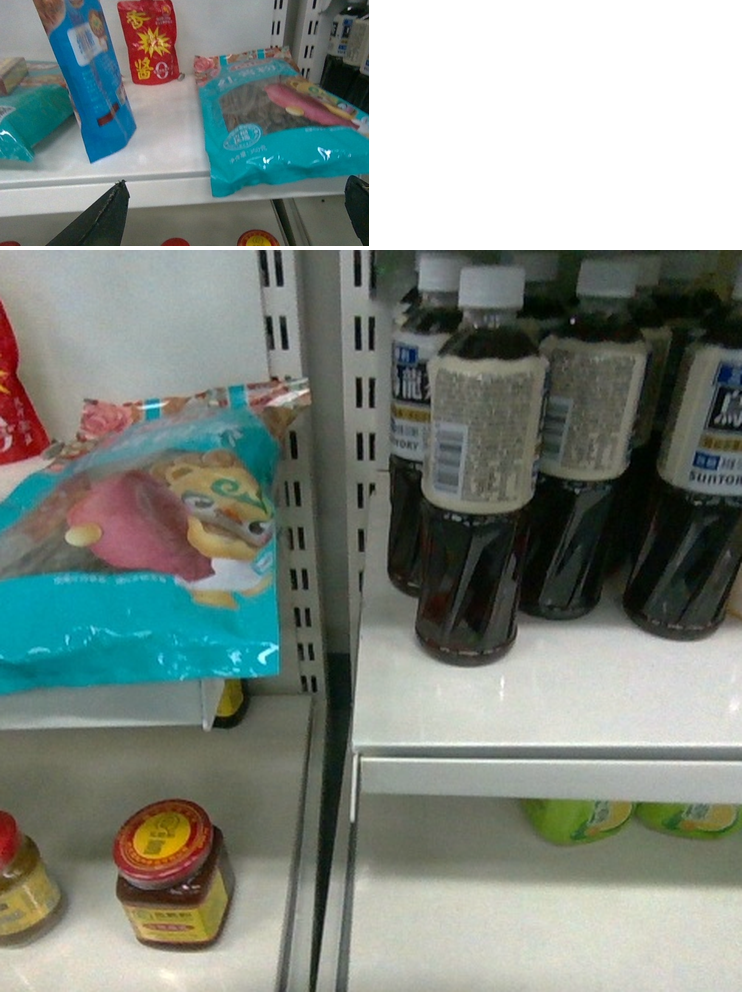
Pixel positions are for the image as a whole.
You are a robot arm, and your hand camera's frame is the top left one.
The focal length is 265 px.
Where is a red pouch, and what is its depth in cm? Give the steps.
Pixel: (149, 36)
Opposite edges: (124, 39), (175, 27)
Size in pixels = √((175 − 124)² + (39 − 27)²) = 52 px
Actual size ≈ 9.6 cm
Depth = focal length × actual size / size in pixels = 265 × 9.6 / 52 = 48.9 cm
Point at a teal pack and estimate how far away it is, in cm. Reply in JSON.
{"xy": [291, 115], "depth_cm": 29.0}
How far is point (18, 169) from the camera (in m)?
0.282
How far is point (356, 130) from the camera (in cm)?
27.3
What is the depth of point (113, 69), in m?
0.321
